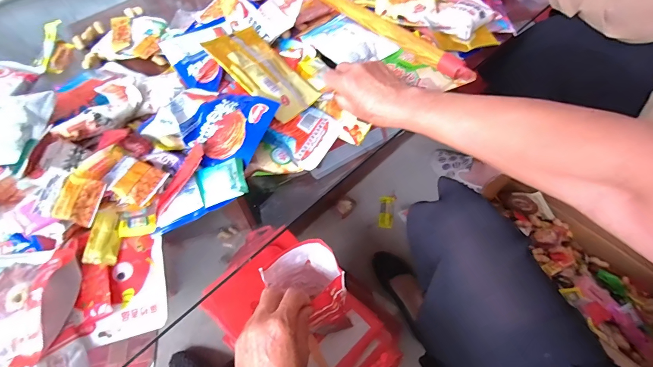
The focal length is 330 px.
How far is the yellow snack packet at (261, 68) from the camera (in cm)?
47.9
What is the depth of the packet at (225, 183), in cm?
39.7
